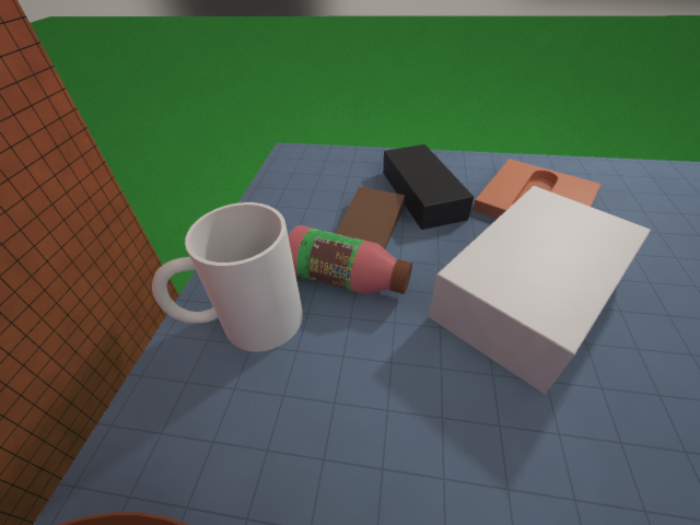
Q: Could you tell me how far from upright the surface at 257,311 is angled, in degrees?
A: 0 degrees
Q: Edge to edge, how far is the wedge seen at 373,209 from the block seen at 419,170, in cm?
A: 0.4 cm
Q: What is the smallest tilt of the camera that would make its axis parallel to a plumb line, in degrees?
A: 46 degrees
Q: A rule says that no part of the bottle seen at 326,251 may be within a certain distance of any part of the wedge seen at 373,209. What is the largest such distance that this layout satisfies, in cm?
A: 1.6 cm
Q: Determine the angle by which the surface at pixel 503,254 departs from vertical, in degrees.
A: 90 degrees
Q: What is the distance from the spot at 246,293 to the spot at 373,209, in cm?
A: 21.3 cm
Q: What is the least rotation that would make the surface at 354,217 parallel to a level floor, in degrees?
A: 12 degrees
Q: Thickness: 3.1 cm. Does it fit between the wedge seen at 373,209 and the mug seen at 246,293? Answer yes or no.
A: yes
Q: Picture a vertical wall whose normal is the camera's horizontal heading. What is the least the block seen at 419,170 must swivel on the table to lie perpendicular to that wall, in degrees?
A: 14 degrees
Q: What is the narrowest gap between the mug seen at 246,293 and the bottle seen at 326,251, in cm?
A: 1.0 cm
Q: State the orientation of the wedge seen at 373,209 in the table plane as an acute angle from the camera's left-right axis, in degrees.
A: 69 degrees
